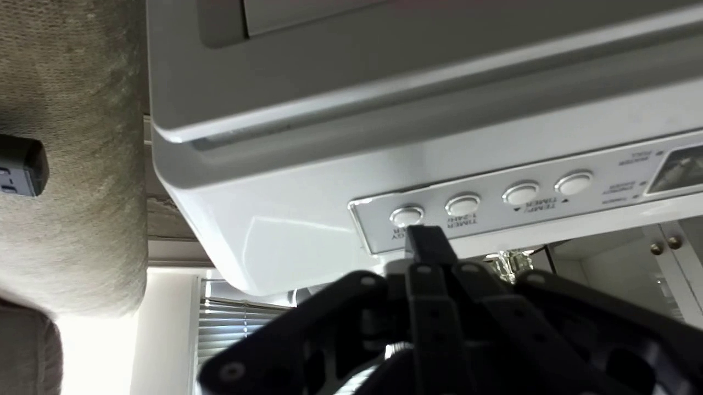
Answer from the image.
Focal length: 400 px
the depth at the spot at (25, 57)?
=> About 9.7 inches.
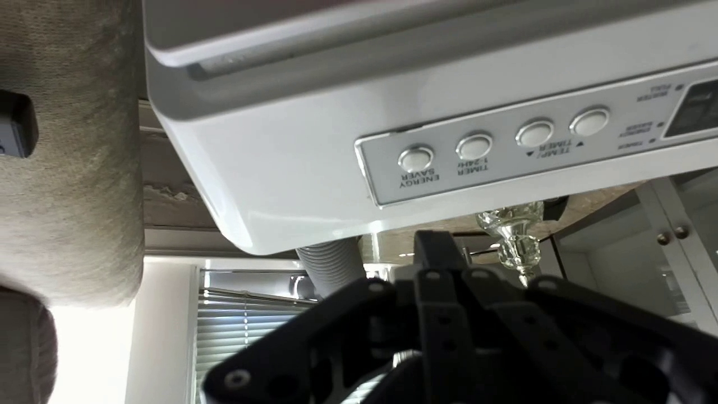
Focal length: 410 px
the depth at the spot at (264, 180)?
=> About 7.3 inches.
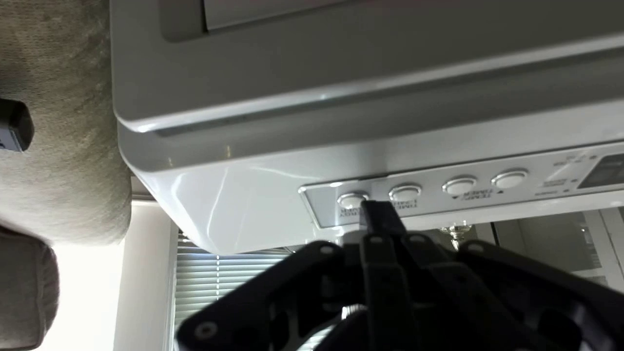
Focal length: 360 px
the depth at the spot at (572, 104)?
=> About 5.2 inches.
